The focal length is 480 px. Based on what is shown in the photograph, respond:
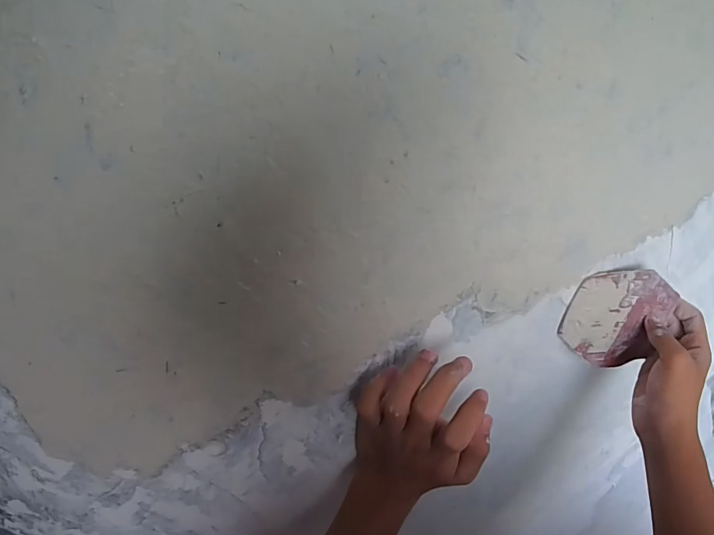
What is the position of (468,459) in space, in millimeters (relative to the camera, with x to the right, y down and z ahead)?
(77, 142, 329)

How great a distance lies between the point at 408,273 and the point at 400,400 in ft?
0.27

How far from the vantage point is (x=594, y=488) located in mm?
607

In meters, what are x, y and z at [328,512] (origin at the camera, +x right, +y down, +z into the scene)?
(-0.039, 0.227, 0.414)

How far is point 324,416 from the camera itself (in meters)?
0.35

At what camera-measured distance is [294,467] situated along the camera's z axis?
375 mm

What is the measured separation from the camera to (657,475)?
309 millimetres

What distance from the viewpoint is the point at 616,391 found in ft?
1.55

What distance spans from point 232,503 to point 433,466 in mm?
185

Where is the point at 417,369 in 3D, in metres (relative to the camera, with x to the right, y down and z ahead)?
(0.039, 0.067, 0.311)

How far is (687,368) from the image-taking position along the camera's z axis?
30.5cm

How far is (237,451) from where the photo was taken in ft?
1.14

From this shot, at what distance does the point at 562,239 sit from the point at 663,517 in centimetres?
24.8

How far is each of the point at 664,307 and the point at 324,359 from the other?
0.964 ft

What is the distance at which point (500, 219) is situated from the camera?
30.4 cm

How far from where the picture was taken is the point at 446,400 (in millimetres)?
296
